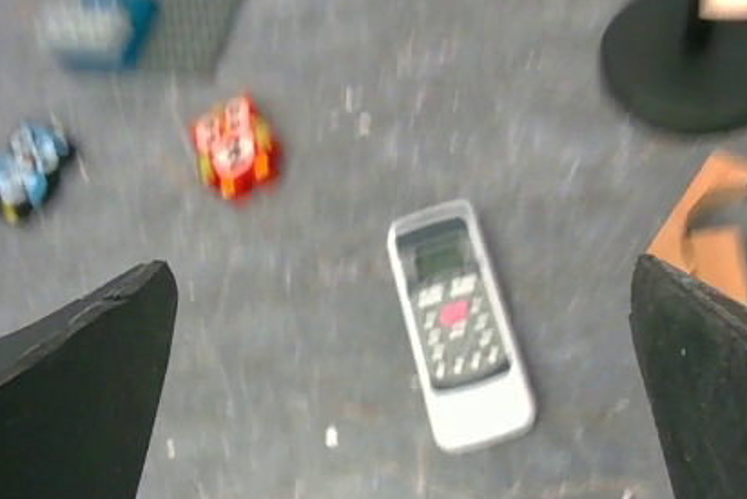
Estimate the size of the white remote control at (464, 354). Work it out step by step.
Actual size ≈ 14.0 cm
Edges: (422, 211), (491, 442)
Size in pixels = √((491 − 422)² + (442 − 211)²) = 241 px
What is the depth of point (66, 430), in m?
0.102
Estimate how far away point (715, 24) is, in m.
0.471
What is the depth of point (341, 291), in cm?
47.6
